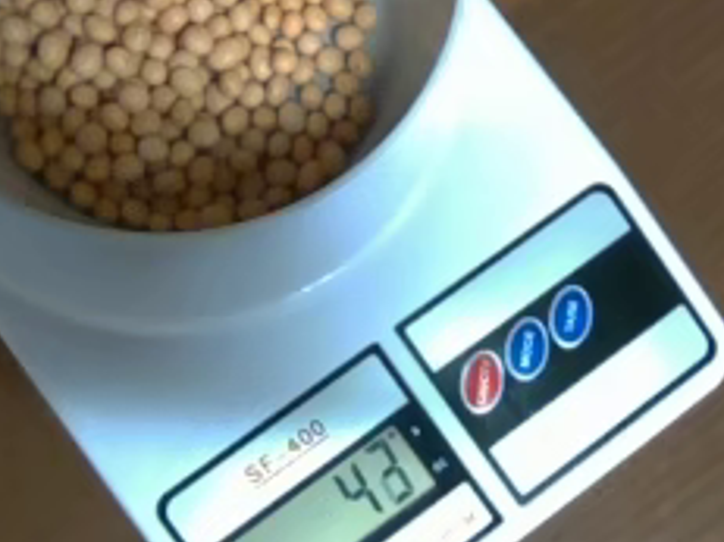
[request] How far apart, point to point, are pixel (x=443, y=518) and pixel (x=202, y=299)?
A. 4.7 inches
B. 3.2 inches
[reply] B
[request] Length of the straight line joining pixel (x=443, y=133) and pixel (x=180, y=114)?
A. 5.5 inches
B. 2.7 inches
[reply] B
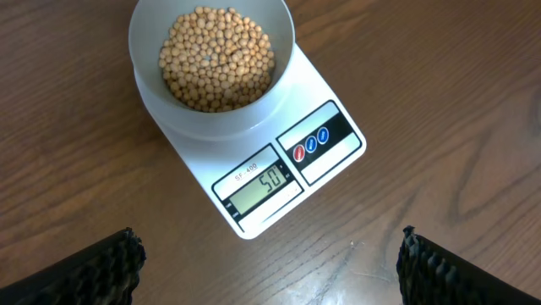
[request] How far apart, point to point, are pixel (x=351, y=221) and pixel (x=455, y=136)?
A. 3.0 inches
B. 21.5 inches
C. 5.8 inches
D. 11.1 inches
[reply] C
[request] Length of the straight line joining pixel (x=123, y=113) and pixel (x=251, y=82)?
A. 5.3 inches
B. 23.0 inches
C. 2.5 inches
D. 11.0 inches
[reply] A
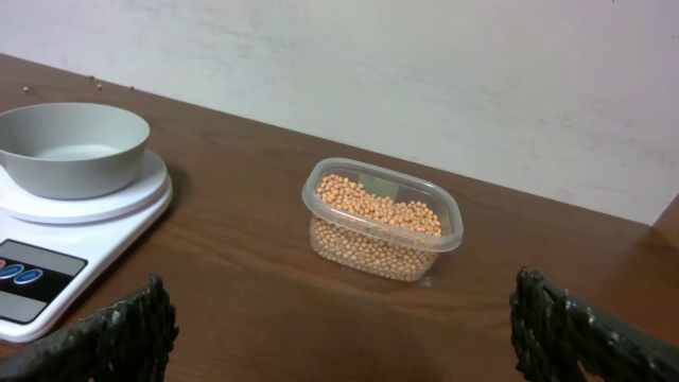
[request] How far apart, point to point, are pixel (x=423, y=258) and pixel (x=66, y=306)?
A. 11.1 inches
B. 16.7 inches
[reply] A
[request] Length of the straight line joining pixel (x=432, y=198) and pixel (x=231, y=284)?
A. 19.2 inches
B. 9.2 inches
C. 40.3 inches
D. 4.4 inches
[reply] B
